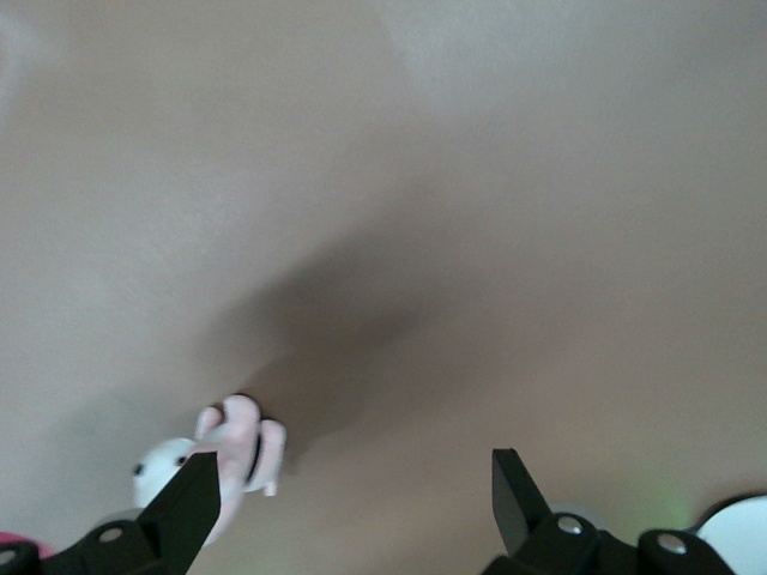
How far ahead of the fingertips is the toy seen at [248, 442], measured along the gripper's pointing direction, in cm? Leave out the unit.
37.2
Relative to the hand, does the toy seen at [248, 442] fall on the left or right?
left
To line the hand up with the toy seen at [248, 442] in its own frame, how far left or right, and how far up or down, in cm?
left 15.0, then down 16.7
